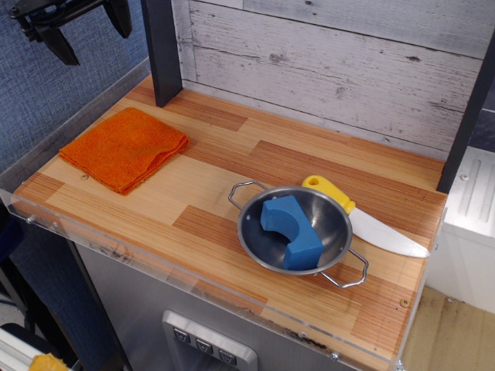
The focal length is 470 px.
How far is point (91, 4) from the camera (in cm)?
40.8
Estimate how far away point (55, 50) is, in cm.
41.1
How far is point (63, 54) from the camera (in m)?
0.418
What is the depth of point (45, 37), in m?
0.396
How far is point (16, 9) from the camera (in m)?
0.381
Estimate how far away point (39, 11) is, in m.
0.382
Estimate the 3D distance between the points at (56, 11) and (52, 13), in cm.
0.4
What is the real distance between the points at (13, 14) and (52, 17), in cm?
3.1
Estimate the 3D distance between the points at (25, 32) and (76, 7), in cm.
4.7
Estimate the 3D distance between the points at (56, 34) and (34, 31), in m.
0.017
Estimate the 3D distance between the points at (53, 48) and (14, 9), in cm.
4.1
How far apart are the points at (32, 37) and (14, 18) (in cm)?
2.3
